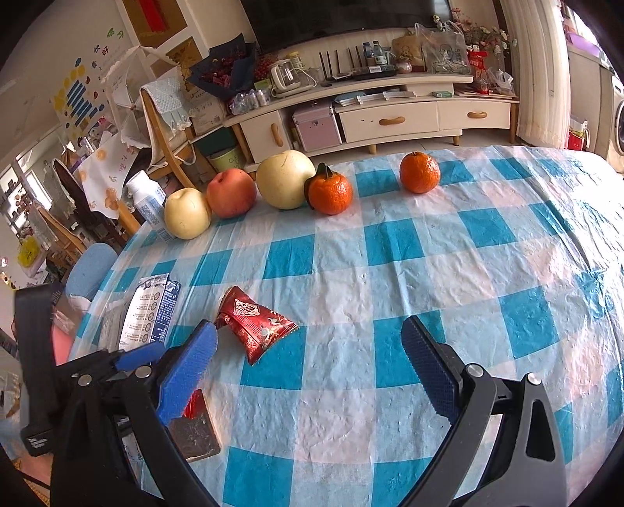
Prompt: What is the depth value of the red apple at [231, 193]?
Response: roughly 0.317 m

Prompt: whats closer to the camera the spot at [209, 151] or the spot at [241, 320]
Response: the spot at [241, 320]

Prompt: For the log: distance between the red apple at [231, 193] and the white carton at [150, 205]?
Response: roughly 0.149 m

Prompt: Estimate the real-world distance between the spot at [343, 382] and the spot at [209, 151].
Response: roughly 1.605 m

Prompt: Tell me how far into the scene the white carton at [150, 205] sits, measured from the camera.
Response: roughly 0.323 m

